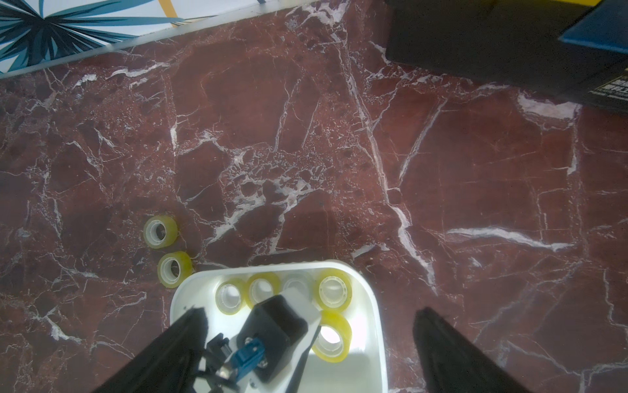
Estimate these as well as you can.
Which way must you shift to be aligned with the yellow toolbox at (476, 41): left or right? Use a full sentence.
In this image, the yellow toolbox at (476, 41) sits on the gripper's right.
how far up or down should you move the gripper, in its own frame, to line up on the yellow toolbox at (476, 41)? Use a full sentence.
To bring the jaws onto the yellow toolbox at (476, 41) vertically in the wrist view, the gripper should travel 4.6 inches up.
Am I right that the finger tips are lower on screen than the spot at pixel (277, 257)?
Yes.
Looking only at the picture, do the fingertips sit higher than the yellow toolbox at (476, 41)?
No.
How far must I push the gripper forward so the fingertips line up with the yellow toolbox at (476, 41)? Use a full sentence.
The approach-axis offset between the TCP and the yellow toolbox at (476, 41) is 7.7 inches.
